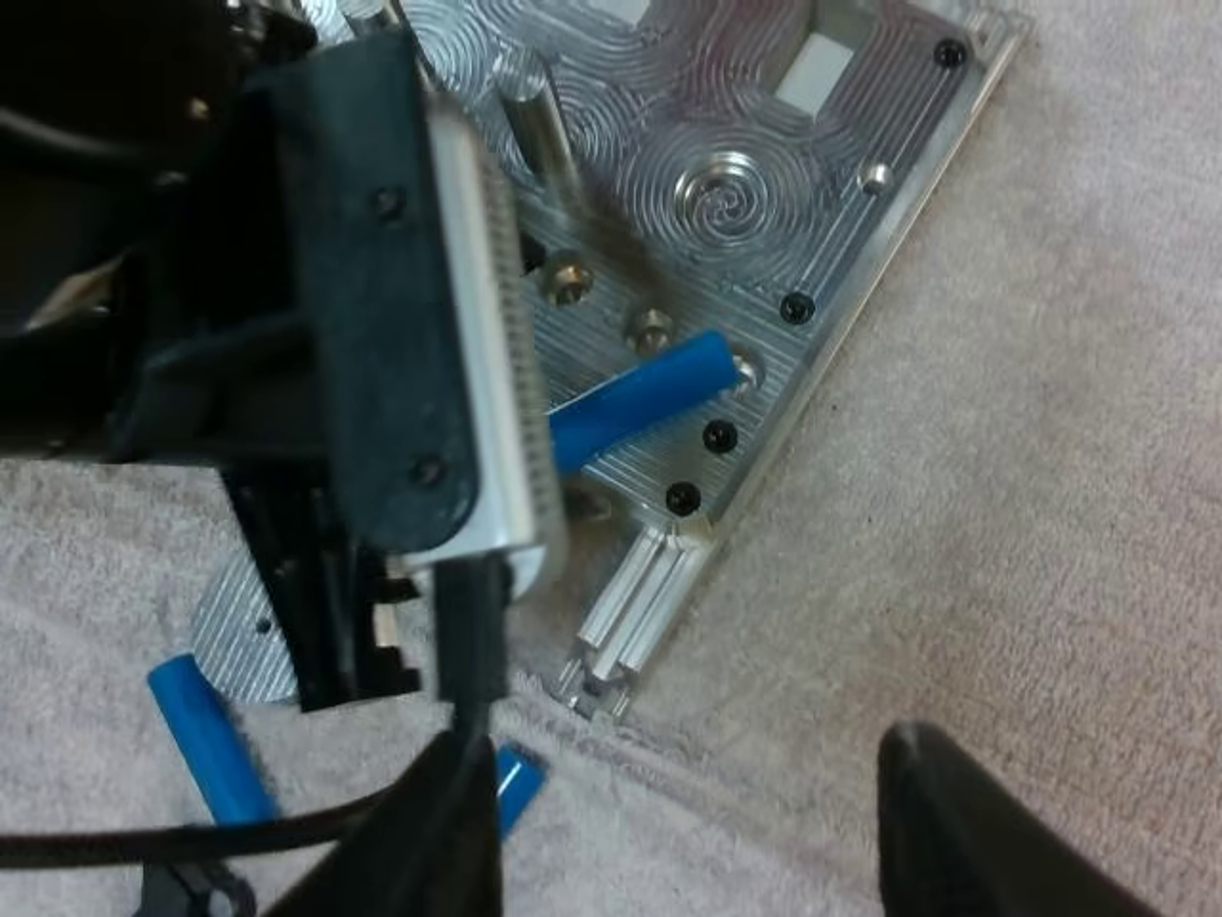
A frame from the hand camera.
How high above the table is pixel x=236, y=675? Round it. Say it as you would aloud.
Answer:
three centimetres
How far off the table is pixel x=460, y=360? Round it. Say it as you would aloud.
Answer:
twenty-two centimetres
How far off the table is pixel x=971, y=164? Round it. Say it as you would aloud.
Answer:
zero centimetres
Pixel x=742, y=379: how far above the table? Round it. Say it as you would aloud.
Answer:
six centimetres
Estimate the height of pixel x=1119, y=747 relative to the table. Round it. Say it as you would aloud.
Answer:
zero centimetres
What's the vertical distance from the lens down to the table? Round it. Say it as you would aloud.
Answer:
forty centimetres
